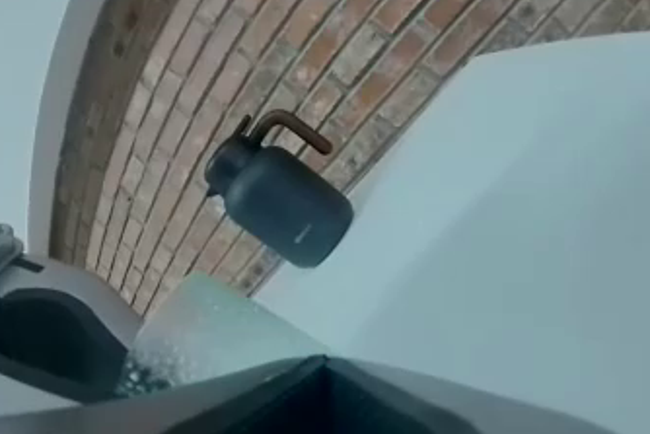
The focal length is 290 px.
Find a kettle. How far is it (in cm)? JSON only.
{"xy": [281, 195], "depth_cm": 38.5}
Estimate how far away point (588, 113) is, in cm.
13.7
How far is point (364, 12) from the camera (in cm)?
44.8
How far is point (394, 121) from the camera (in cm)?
52.5
